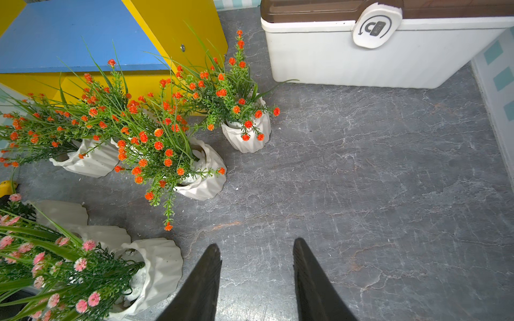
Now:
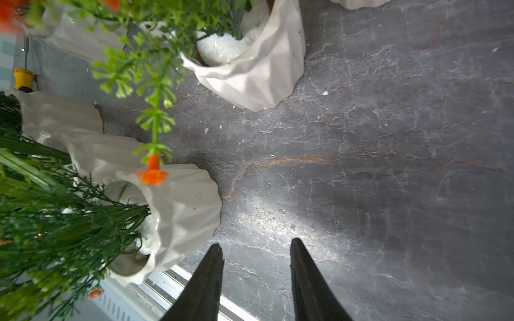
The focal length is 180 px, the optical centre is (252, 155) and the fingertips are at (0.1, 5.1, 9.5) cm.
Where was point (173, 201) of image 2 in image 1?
[156, 256]
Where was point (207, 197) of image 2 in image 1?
[174, 255]
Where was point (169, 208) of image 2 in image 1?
[154, 260]
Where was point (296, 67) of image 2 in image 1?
[220, 180]
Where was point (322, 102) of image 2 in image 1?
[236, 193]
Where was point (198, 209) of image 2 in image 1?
[169, 262]
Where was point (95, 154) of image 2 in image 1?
[98, 238]
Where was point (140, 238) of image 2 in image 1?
[130, 288]
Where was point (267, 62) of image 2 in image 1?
[205, 182]
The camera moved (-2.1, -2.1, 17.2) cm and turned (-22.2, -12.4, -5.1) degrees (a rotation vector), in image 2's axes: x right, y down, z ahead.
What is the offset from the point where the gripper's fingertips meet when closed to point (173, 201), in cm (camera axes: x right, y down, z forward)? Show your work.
Match in image 1: (156, 256)
Lens distortion: small, but non-square pixels can throw off triangulation
Depth by eye ≈ 14.3 cm
Right of the camera ≈ -6.3 cm
Down from the camera ≈ 3.4 cm
From the fingertips = (right, down, depth) - fingertips = (-6.3, 3.4, 14.3) - (0.1, 5.1, 9.5) = (-6.4, -1.7, 4.8) cm
Would the fingertips close on that exact spot? no
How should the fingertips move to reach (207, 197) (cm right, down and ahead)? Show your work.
Match in image 1: (174, 255)
Lens distortion: small, but non-square pixels can throw off triangulation
Depth by eye ≈ 18.0 cm
Right of the camera ≈ -4.5 cm
Down from the camera ≈ 3.9 cm
From the fingertips = (right, down, depth) - fingertips = (-4.5, 3.9, 18.0) - (0.1, 5.1, 9.5) = (-4.6, -1.2, 8.5) cm
Would the fingertips close on that exact spot? no
